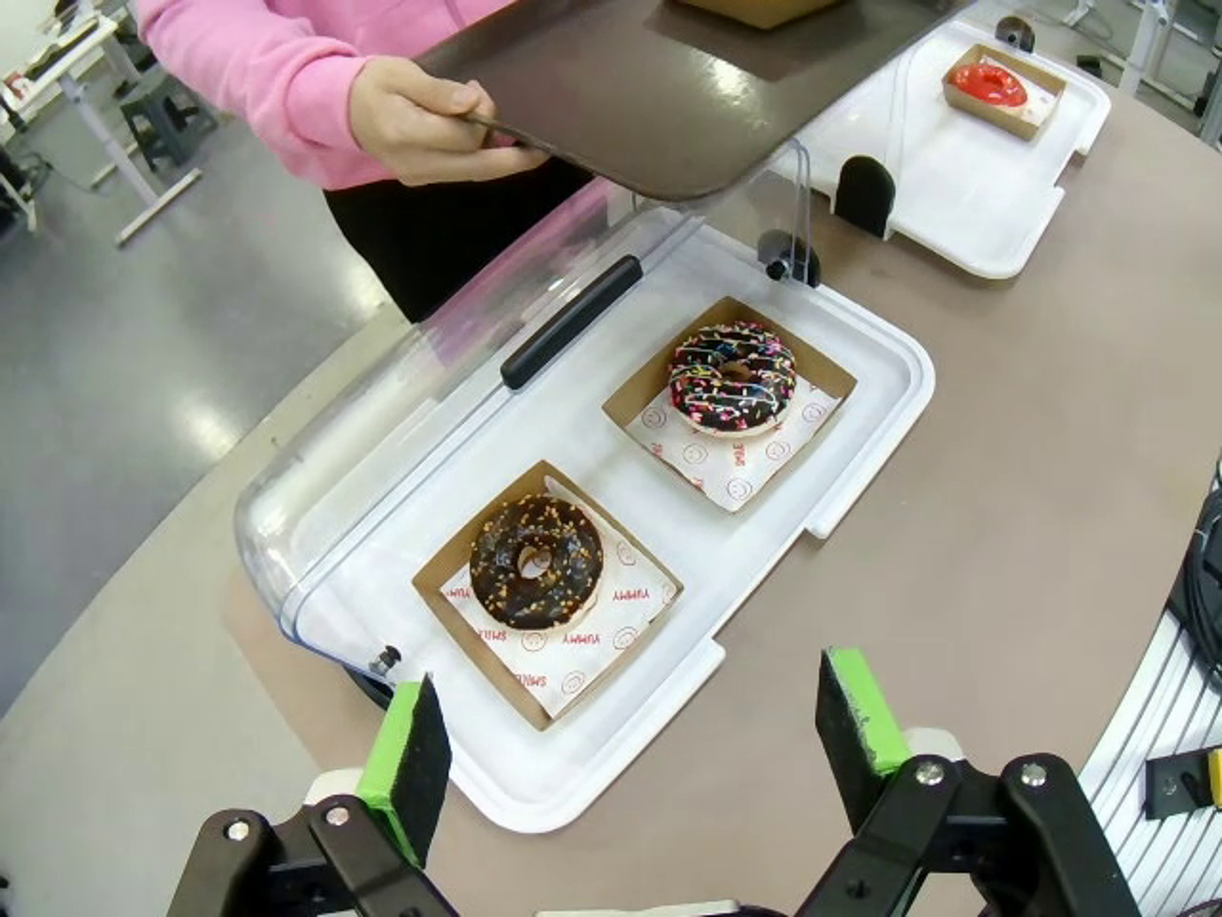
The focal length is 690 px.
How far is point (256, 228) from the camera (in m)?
2.20
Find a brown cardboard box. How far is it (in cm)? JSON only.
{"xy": [451, 558], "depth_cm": 47.5}
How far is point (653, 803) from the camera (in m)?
0.41
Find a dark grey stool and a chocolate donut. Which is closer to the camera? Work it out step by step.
Dark grey stool: pixel (167, 119), depth ≈ 244.0 cm
Chocolate donut: pixel (541, 524), depth ≈ 46.7 cm
Comparison: 46.7 < 244.0
Answer: chocolate donut
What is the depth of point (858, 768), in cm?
10.4
